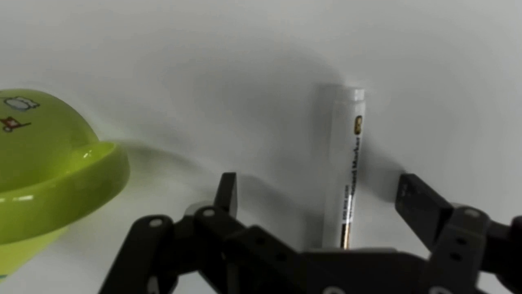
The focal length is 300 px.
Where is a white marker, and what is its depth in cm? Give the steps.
Pixel: (348, 104)
Opposite edges: (329, 166), (357, 169)
Apparent size = sqrt((357 - 329)^2 + (169 - 166)^2) = 28 px
True size ≈ 1.4 cm
Depth = focal length * true size / apparent size = 300 * 1.4 / 28 = 15.0 cm
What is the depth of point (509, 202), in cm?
15.7
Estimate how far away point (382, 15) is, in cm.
13.6
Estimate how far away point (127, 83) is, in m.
0.16
